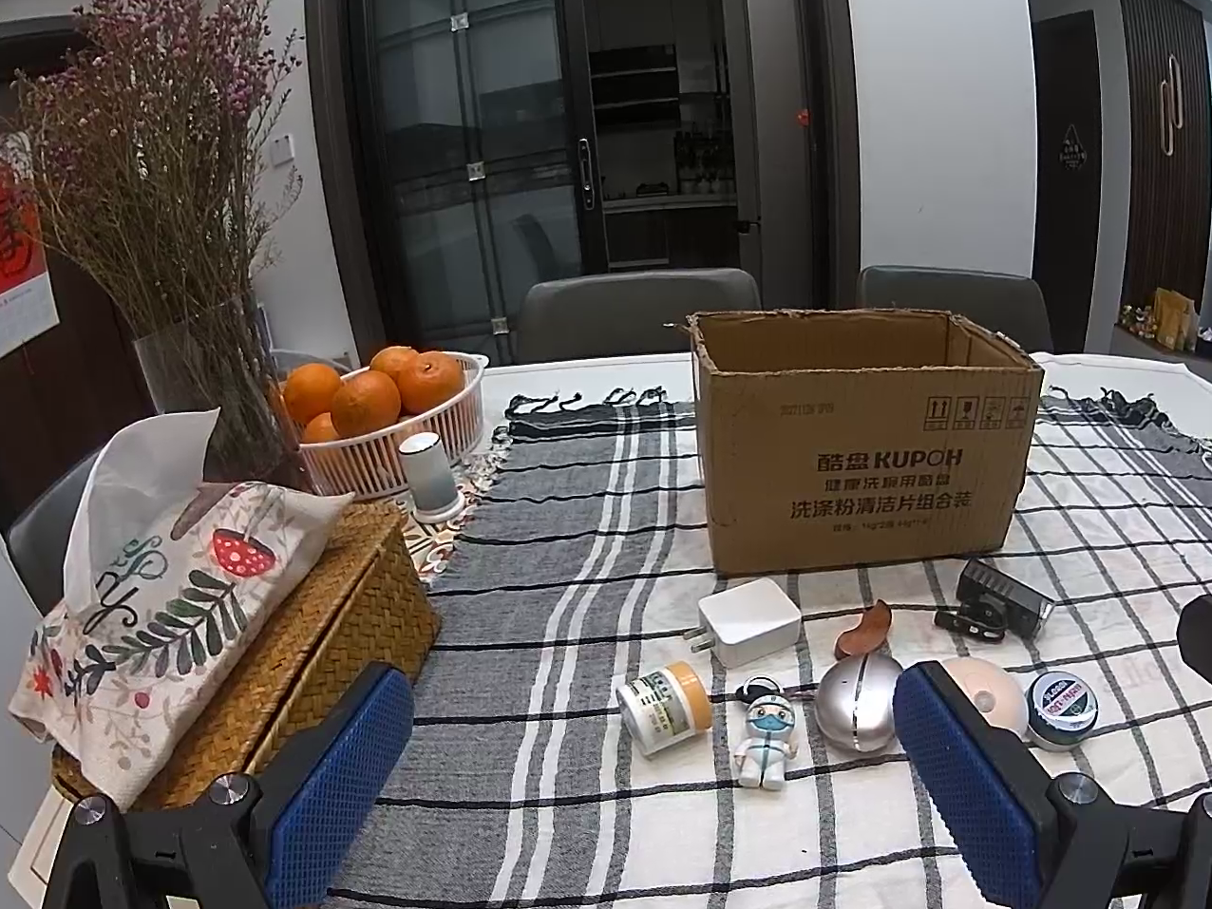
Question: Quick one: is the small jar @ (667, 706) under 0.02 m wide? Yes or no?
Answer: no

